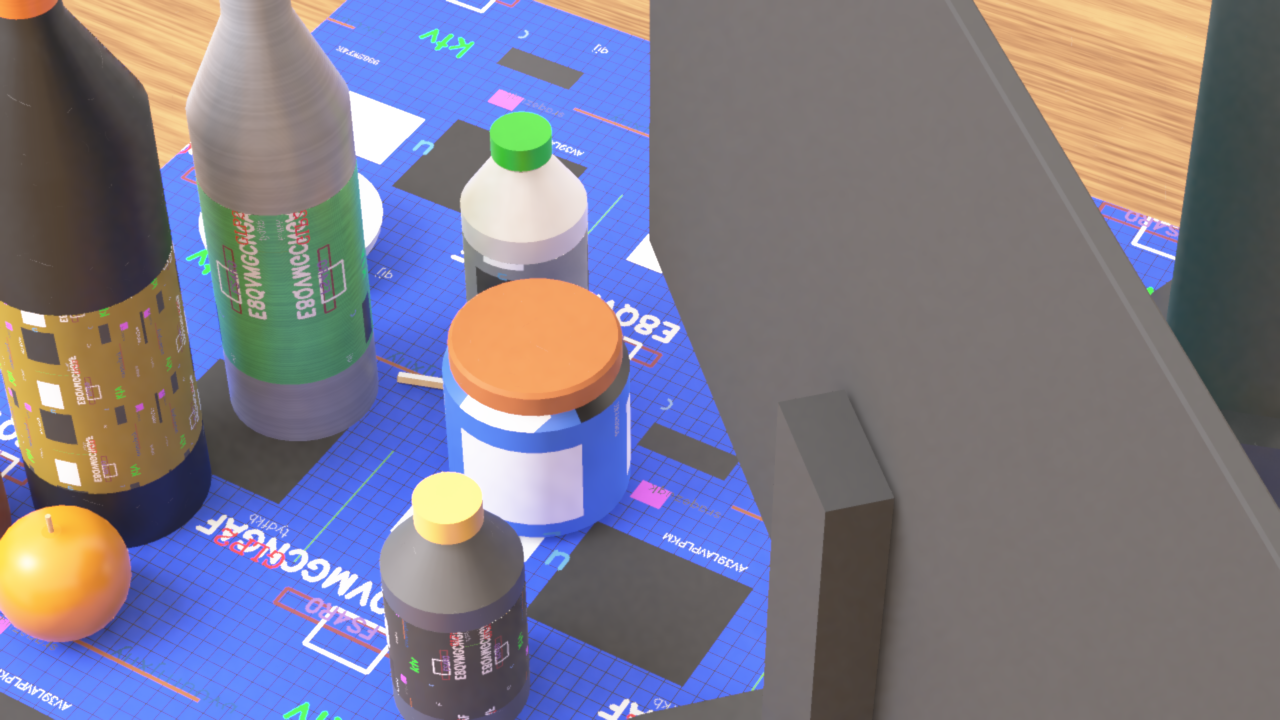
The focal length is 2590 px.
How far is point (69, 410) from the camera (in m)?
1.184
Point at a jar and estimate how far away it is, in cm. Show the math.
Position in the image: (539, 404)
Endpoints: (535, 279), (537, 536)
Span in pixels = sqrt((537 - 535)^2 + (536 - 279)^2) = 257 px
Actual span ≈ 12.3 cm
Depth = focal length * actual span / span in pixels = 2590 * 12.3 / 257 = 124.0 cm
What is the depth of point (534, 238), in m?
1.259
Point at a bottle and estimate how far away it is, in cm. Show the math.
Position in the image: (455, 607)
Endpoints: (383, 600), (525, 593)
Span in pixels = sqrt((525 - 383)^2 + (600 - 593)^2) = 142 px
Actual span ≈ 6.1 cm
Depth = focal length * actual span / span in pixels = 2590 * 6.1 / 142 = 111.3 cm
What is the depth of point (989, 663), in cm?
82.6
